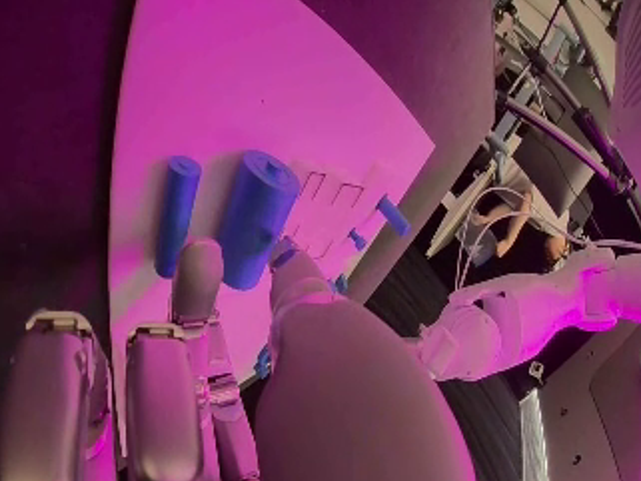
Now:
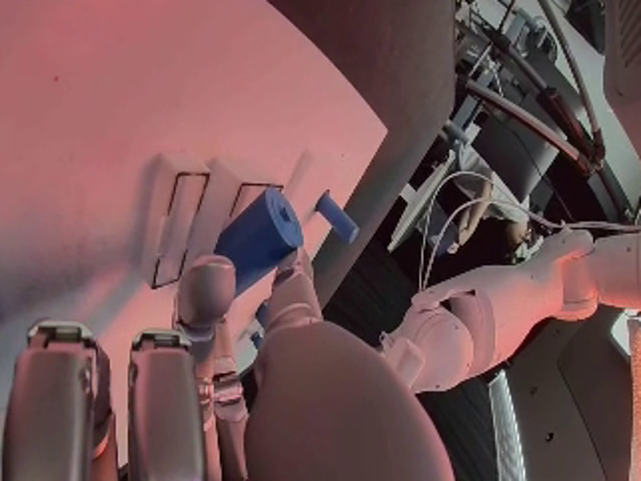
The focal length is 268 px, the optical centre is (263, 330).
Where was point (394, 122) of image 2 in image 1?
[440, 139]
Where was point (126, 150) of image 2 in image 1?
[277, 151]
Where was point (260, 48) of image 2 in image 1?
[359, 93]
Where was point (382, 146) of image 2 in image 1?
[429, 159]
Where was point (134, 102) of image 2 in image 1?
[288, 122]
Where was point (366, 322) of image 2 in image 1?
[402, 325]
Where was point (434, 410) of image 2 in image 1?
[462, 417]
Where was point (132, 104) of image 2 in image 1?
[287, 123]
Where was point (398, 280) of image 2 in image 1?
[434, 286]
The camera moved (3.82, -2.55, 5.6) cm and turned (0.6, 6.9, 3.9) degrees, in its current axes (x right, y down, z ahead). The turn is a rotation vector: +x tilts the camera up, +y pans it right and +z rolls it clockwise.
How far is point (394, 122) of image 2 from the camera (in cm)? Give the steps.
Match in image 1: (440, 139)
Lens distortion: too large to triangulate
Depth by eye ~ 26.4 cm
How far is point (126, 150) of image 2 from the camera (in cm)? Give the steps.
Match in image 1: (277, 151)
Lens distortion: too large to triangulate
Depth by eye ~ 8.7 cm
